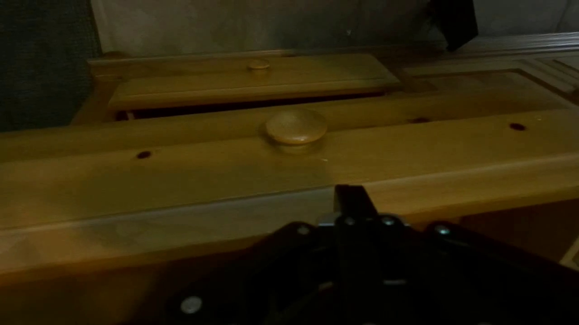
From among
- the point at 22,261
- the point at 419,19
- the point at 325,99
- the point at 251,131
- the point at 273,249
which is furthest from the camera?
the point at 419,19

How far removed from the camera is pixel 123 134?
10.44 inches

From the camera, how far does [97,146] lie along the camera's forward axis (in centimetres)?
25.2

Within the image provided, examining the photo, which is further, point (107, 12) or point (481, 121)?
point (107, 12)

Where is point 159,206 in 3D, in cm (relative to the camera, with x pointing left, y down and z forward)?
(7.9, 2.5, 20.0)

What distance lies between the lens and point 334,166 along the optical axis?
22.6 centimetres

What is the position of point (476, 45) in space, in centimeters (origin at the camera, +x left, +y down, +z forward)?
(-48.7, -31.1, 86.7)

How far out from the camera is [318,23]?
0.822 metres

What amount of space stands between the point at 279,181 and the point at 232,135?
0.069 m

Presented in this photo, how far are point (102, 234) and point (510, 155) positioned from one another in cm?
26.9

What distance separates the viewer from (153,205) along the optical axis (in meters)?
0.201

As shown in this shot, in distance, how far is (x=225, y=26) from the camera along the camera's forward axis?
2.614 ft

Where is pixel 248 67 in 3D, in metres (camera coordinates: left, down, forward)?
(0.083, -0.193, 0.657)

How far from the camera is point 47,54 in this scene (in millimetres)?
781

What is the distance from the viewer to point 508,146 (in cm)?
24.2

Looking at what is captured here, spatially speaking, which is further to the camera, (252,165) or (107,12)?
(107,12)

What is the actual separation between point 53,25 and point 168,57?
10.54 inches

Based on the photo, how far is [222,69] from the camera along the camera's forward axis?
657 mm

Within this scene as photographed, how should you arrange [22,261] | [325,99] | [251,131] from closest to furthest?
[22,261] < [251,131] < [325,99]

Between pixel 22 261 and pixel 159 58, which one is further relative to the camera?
pixel 159 58

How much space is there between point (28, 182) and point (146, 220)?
9.3cm

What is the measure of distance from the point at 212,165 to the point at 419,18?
0.821 m

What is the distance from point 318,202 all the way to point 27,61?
0.901 meters
